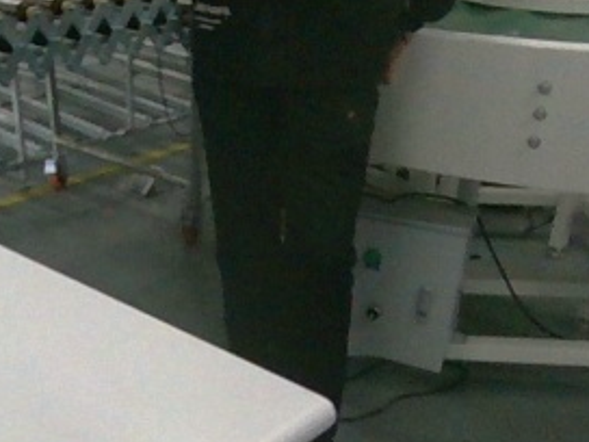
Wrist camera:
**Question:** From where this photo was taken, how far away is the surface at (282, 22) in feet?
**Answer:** approx. 4.7 feet

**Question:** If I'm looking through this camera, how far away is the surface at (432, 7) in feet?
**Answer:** approx. 4.9 feet

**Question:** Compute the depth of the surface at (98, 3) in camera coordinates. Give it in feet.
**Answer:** approx. 7.3 feet

